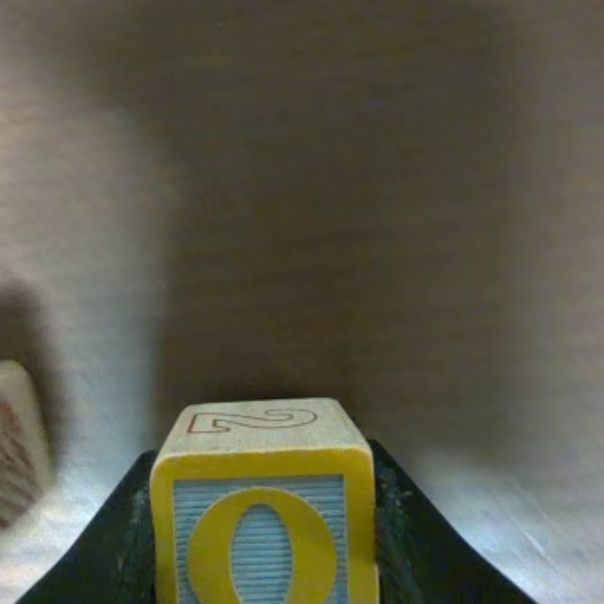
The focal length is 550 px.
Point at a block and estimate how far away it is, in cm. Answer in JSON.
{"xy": [264, 463], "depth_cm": 7.3}
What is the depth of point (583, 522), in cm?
10.1
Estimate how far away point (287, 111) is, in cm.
10.1
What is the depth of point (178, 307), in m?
0.106
